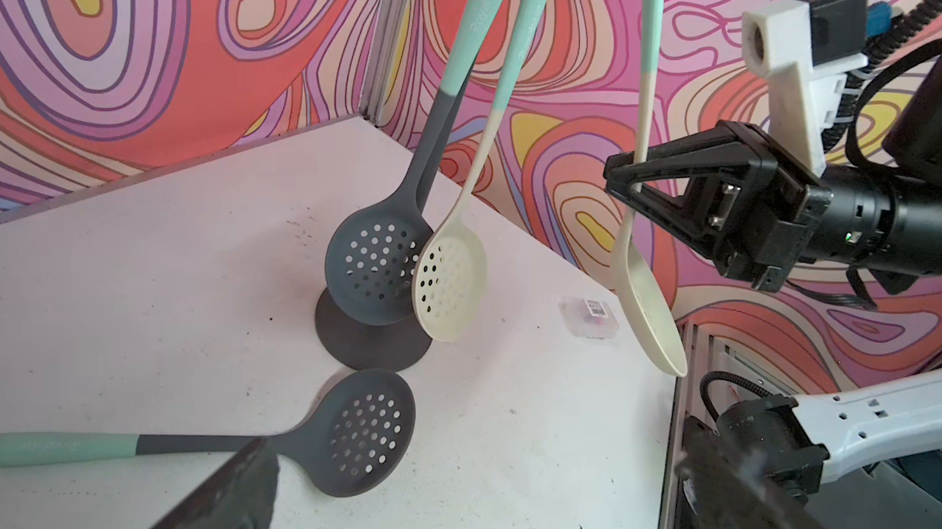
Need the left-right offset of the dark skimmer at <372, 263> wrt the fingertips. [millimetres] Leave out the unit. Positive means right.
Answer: -103
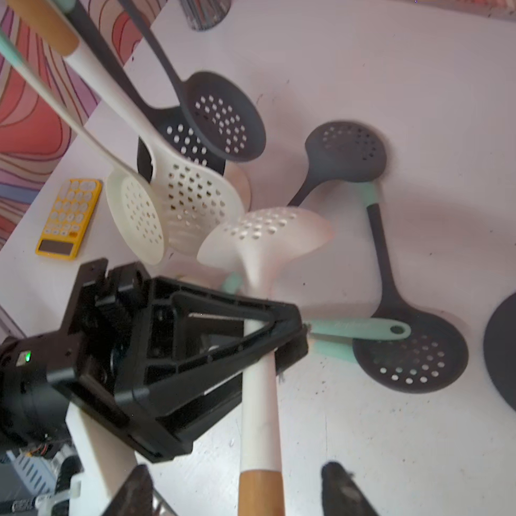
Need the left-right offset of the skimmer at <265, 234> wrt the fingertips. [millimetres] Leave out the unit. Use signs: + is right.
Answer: +17
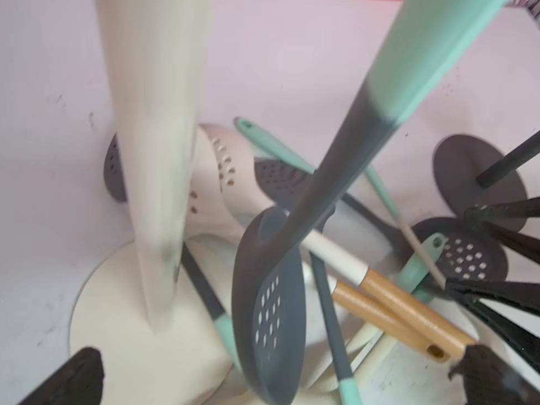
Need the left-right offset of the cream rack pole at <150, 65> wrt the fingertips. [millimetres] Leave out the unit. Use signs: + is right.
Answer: -22
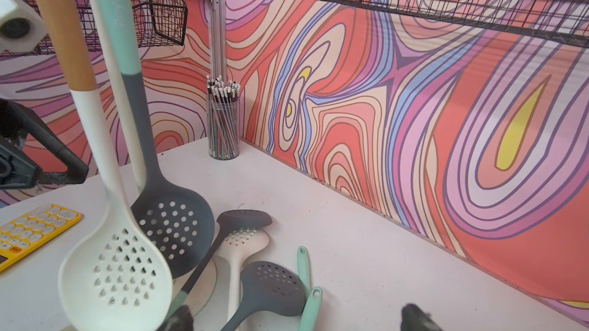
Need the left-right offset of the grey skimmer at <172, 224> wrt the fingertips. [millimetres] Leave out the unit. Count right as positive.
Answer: -152
